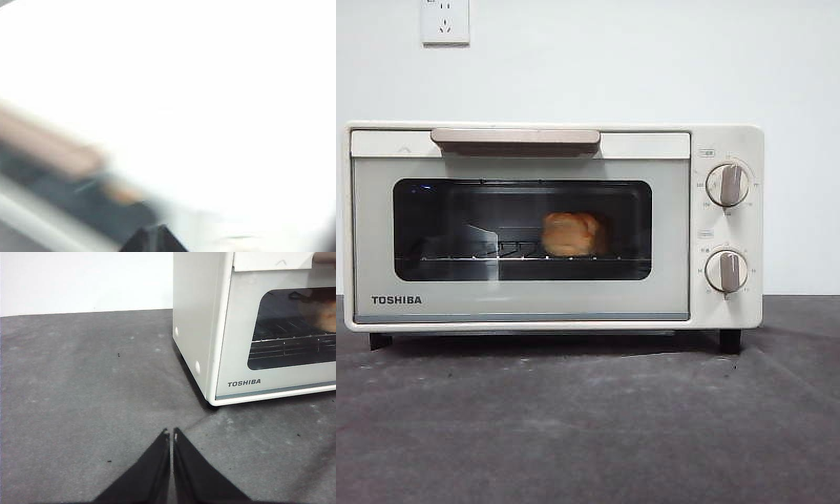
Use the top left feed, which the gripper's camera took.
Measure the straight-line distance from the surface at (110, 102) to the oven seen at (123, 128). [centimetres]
2.9
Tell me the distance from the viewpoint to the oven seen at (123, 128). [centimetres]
29.0
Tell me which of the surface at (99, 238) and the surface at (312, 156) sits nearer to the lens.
surface at (312, 156)
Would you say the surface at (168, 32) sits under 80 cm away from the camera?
yes
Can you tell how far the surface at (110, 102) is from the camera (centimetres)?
31.0
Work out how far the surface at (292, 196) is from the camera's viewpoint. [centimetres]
24.8
